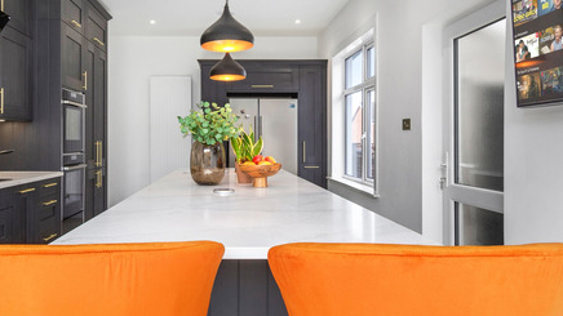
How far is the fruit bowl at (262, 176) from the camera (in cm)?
231.6
